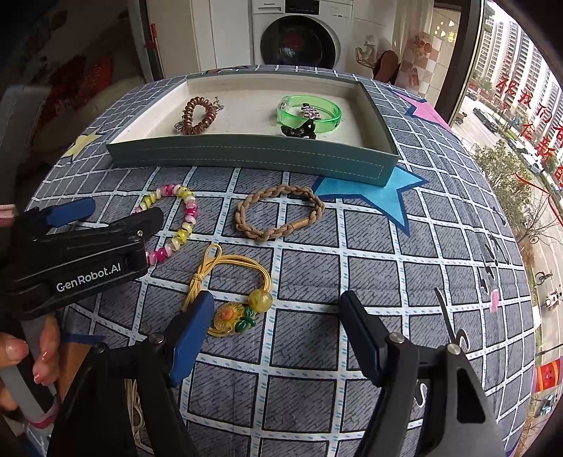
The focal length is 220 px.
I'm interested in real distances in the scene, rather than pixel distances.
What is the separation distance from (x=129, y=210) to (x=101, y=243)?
96 mm

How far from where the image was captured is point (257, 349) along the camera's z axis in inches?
4.31

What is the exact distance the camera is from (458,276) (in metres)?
0.13

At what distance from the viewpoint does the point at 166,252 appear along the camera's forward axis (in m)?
0.14

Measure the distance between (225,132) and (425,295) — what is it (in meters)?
0.24

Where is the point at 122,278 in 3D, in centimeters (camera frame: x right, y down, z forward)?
(-8.4, 2.1, 9.6)

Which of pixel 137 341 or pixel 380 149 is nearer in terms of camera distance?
pixel 137 341

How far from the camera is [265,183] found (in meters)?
0.17

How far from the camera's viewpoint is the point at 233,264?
136mm

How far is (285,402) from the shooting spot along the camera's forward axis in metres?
0.09

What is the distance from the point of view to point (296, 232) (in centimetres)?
15.0

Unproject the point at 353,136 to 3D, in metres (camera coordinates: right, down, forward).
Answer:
(0.087, -0.115, 0.211)

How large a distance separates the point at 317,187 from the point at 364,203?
0.04 meters

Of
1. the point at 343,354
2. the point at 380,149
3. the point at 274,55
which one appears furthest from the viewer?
the point at 274,55

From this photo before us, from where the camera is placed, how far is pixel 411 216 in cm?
15.7

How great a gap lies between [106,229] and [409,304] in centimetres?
19.3

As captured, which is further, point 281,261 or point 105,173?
point 105,173

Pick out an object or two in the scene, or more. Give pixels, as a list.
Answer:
- yellow elastic hair tie [229,281]
